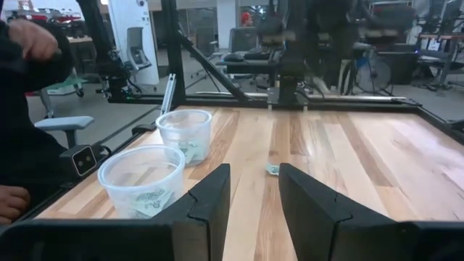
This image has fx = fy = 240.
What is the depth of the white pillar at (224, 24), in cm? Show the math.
True size ≈ 32.0 cm
Edge pixels: (217, 24), (237, 24)
Size in the image = 237 − 217 = 20 px
Depth = focal length × true size / size in the image = 240 × 32.0 / 20 = 384.0 cm
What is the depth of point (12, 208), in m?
0.356
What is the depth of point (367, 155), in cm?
46.9
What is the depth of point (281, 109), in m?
0.738
